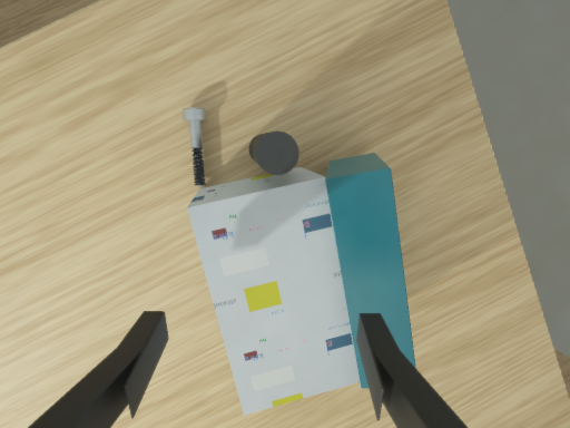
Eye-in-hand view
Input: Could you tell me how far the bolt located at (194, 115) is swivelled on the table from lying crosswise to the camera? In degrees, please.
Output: 89
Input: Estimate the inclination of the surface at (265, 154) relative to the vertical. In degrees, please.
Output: 90
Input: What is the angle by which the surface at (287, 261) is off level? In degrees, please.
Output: 0
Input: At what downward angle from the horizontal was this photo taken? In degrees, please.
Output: 75
